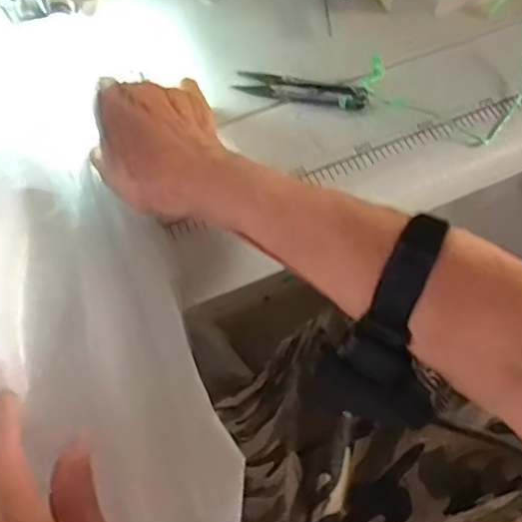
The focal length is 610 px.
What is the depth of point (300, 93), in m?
0.442
